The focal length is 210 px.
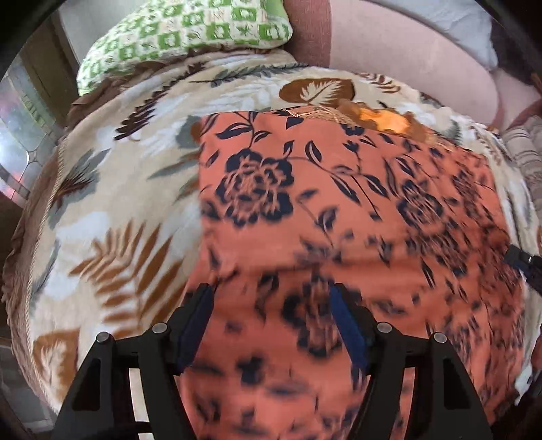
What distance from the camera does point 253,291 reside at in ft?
0.446

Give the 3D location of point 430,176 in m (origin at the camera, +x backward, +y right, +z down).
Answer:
(-0.166, 0.172, -0.061)

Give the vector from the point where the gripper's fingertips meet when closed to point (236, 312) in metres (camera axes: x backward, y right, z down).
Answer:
(0.000, -0.022, 0.019)

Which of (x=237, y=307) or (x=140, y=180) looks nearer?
(x=237, y=307)

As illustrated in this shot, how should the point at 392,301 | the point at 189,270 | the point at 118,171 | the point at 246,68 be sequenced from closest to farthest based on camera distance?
the point at 392,301 → the point at 189,270 → the point at 118,171 → the point at 246,68

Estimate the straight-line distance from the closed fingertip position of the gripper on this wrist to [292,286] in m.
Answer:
0.018

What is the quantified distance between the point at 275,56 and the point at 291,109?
0.215m

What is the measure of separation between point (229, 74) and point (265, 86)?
0.253 ft

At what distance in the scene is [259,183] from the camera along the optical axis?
0.159 meters

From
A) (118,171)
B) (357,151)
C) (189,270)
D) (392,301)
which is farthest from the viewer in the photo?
(118,171)

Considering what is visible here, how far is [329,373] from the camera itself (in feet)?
0.356

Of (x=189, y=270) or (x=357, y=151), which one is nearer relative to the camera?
(x=189, y=270)

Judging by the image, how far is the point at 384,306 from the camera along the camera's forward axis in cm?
12.7

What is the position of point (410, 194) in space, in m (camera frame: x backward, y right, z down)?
(-0.161, 0.133, -0.036)

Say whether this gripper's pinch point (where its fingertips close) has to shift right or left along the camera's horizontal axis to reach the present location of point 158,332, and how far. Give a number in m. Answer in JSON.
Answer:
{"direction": "left", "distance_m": 0.045}

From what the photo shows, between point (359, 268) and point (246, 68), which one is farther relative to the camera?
point (246, 68)

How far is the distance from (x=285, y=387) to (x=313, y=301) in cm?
6.4

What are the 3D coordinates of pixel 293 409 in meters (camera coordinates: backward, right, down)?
(-0.097, 0.016, 0.114)

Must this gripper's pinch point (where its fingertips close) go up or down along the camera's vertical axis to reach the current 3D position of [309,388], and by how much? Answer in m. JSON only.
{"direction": "down", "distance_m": 0.067}

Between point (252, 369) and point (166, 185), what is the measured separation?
0.592 ft

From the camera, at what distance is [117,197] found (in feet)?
0.606

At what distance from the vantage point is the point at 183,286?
0.143m

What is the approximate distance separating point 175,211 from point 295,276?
0.119 meters

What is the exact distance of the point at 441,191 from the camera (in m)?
0.158

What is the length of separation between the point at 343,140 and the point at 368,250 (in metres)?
0.109

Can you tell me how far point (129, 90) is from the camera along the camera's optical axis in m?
0.241

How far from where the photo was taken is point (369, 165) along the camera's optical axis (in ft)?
0.557
